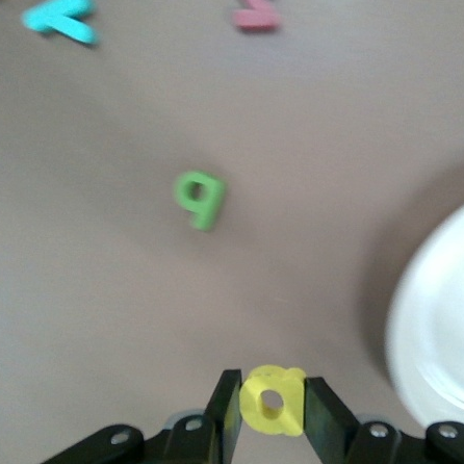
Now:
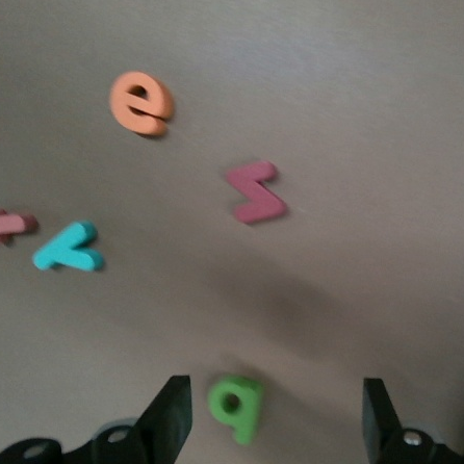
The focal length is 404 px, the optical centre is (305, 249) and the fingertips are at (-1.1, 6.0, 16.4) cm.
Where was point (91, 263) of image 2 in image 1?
[87, 36]
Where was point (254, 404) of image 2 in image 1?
[214, 193]
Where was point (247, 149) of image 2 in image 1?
out of view
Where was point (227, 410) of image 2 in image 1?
[189, 197]
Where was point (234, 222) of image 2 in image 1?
[229, 33]
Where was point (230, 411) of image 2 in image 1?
[193, 199]
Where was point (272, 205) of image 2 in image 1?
[270, 15]
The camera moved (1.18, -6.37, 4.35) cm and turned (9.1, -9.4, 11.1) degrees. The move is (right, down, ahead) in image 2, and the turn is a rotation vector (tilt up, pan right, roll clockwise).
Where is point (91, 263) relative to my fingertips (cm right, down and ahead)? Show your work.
Same point in image 1: (87, 36)
Lens distortion: small
Without the rotation = (87, 36) rotated by (-9.1, 9.4, -11.1) degrees = (150, 157)
Shift in y = 157 − 263 = -106 px
Pixels from centre = 157 − 249 = -92 px
Depth = (focal length × move down − pixels from centre × move ahead) / shift = (404 × (-6.37) − (-92) × 4.35) / (-106) = (-2573.48 − (-400.2)) / (-106) = -2173.28 / (-106) = 20.5 cm
Right of the camera = (x − centre x) × depth / focal length = (91 − 305) × 20.5 / 404 = -10.9 cm
Down from the camera = (y − centre y) × depth / focal length = (263 − 249) × 20.5 / 404 = 0.7 cm
Offset = (right, down, depth) − fingertips = (-10.9, 0.7, 20.5) − (-1.1, 6.0, 16.4) = (-9.8, -5.3, 4.1) cm
Between the fingers? no
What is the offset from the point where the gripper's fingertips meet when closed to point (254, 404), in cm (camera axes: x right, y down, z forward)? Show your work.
Same point in image 1: (214, 193)
Lens distortion: small
Without the rotation = (214, 193) rotated by (-9.1, 9.4, -11.1) degrees = (279, 269)
Shift in y = 269 − 404 = -135 px
Pixels from centre = 269 − 249 = 20 px
Depth = (focal length × move down − pixels from centre × move ahead) / shift = (404 × (-6.37) − 20 × 4.35) / (-135) = (-2573.48 − 87) / (-135) = -2660.48 / (-135) = 19.7 cm
Right of the camera = (x − centre x) × depth / focal length = (254 − 305) × 19.7 / 404 = -2.5 cm
Down from the camera = (y − centre y) × depth / focal length = (404 − 249) × 19.7 / 404 = 7.6 cm
Offset = (right, down, depth) − fingertips = (-2.5, 7.6, 19.7) − (-1.1, 6.0, 16.4) = (-1.4, 1.6, 3.3) cm
Between the fingers? no
